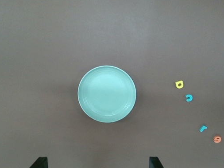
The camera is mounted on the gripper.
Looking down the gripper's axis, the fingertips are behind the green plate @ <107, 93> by 17 in.
